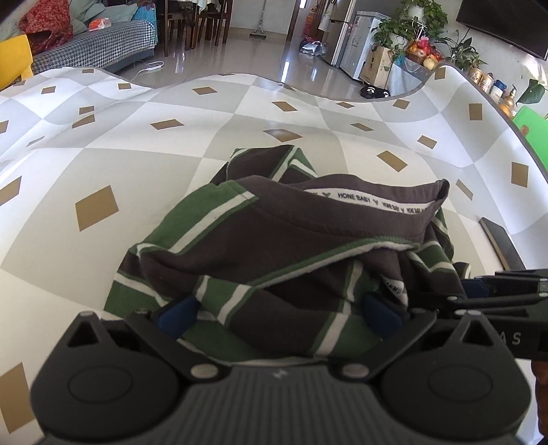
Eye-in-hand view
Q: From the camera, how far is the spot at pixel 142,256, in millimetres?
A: About 143 millimetres.
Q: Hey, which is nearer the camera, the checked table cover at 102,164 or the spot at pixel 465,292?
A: Pretty sure it's the spot at pixel 465,292.
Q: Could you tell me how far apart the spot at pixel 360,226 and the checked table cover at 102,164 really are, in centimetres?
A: Approximately 28.1 centimetres.
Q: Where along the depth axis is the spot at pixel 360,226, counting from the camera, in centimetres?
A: Depth: 12.9 centimetres.
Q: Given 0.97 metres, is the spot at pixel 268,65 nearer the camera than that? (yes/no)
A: No
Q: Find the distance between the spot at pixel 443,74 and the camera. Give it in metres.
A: Roughly 0.488 metres.
